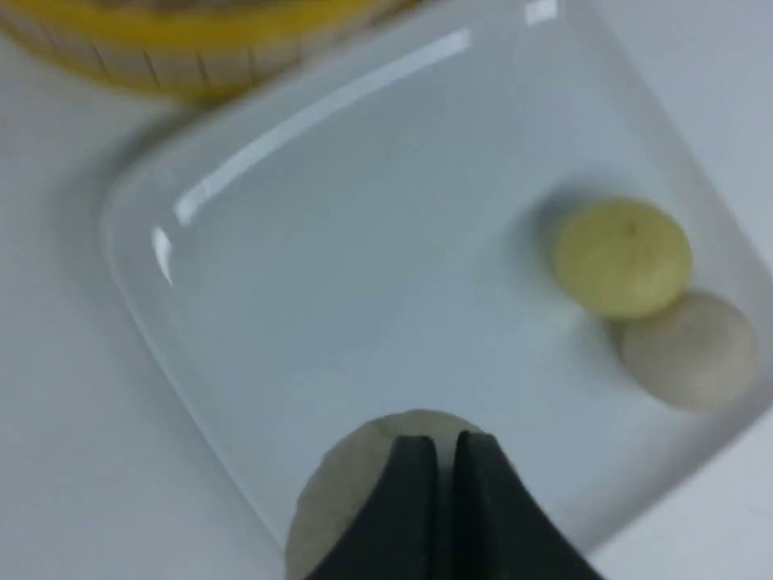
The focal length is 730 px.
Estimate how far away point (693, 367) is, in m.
0.286
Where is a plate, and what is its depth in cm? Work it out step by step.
Position in the image: (329, 230)
Edge pixels: (212, 446), (694, 159)
Apparent span = sqrt((694 - 212)^2 + (446 - 159)^2) = 561 px
Physical span ≈ 25.1 cm
Distance from the camera = focal length * physical span / apparent span = 730 * 25.1 / 561 = 32.7 cm
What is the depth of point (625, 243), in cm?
28.5
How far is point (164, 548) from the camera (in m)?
0.281
